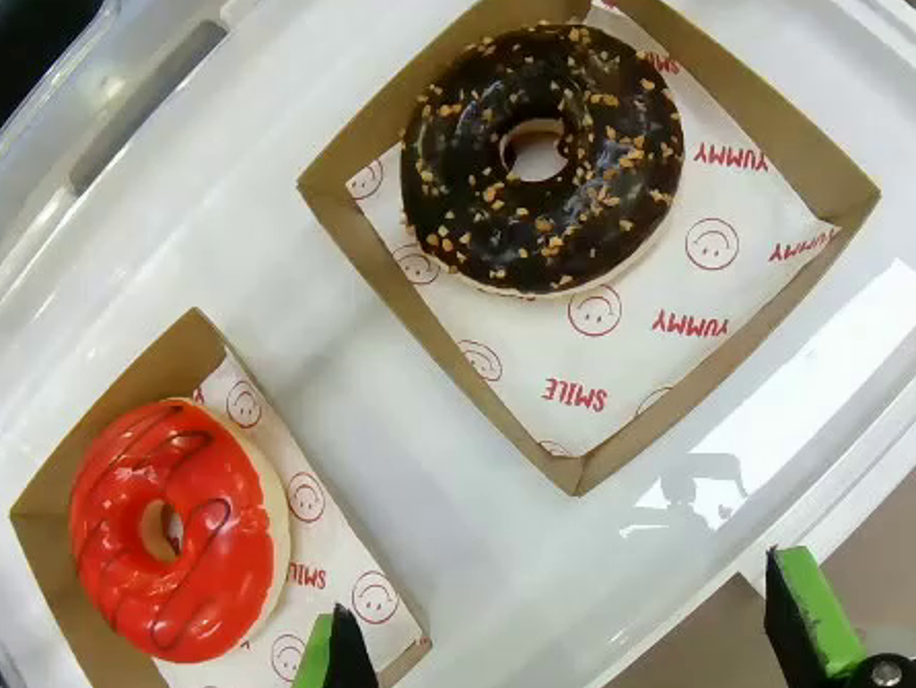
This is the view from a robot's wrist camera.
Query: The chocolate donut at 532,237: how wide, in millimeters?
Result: about 91 mm
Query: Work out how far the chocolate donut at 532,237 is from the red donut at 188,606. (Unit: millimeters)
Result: about 170 mm
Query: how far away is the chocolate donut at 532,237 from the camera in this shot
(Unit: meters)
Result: about 0.220 m
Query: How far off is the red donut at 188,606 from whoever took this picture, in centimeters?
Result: about 23.6 cm
